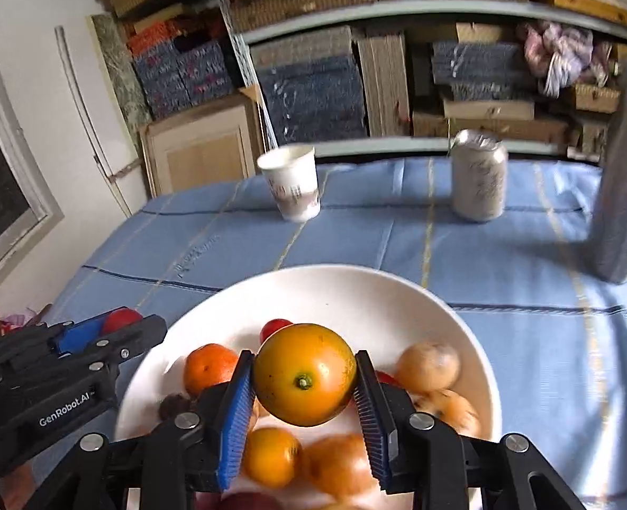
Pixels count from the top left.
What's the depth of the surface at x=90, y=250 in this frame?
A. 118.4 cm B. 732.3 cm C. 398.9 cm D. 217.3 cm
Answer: A. 118.4 cm
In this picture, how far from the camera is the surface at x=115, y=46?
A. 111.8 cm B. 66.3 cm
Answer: A. 111.8 cm
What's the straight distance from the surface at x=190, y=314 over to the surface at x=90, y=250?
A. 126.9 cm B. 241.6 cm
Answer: A. 126.9 cm
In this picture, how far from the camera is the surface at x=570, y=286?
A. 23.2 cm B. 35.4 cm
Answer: A. 23.2 cm
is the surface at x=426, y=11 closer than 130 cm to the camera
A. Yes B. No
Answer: A. Yes
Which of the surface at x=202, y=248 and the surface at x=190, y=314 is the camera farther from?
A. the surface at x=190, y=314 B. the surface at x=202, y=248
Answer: B. the surface at x=202, y=248
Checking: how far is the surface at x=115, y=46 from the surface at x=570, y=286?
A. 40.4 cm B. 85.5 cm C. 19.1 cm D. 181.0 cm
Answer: D. 181.0 cm
